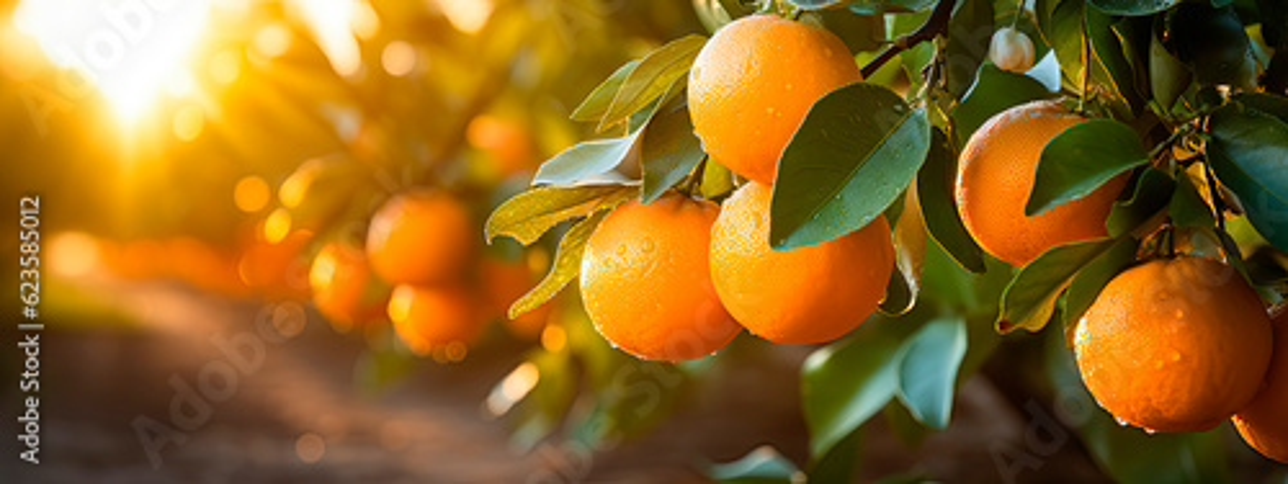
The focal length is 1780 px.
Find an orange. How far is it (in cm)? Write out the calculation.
Position in the image: (1175, 346)
Opposite edges: (1078, 364), (1268, 325)
Span in the image = √((1268 − 1078)² + (364 − 325)²) = 194 px
Actual span ≈ 7.6 cm
Distance from the camera = focal length × actual span / span in the image = 1780 × 7.6 / 194 = 69.7 cm
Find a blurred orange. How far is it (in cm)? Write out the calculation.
Position in the image: (346, 287)
Opposite edges: (325, 245), (367, 323)
Span in the image = √((367 − 325)² + (323 − 245)²) = 89 px
Actual span ≈ 7.3 cm
Distance from the camera = focal length × actual span / span in the image = 1780 × 7.3 / 89 = 146.0 cm
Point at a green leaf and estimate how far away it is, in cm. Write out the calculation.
Position in the image: (846, 166)
Opposite edges: (771, 243), (902, 101)
Span in the image = √((902 − 771)² + (243 − 101)²) = 193 px
Actual span ≈ 7.4 cm
Distance from the camera = focal length × actual span / span in the image = 1780 × 7.4 / 193 = 68.2 cm
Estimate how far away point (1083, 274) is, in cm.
72.2
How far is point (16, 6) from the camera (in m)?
1.753
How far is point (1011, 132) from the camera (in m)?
0.723
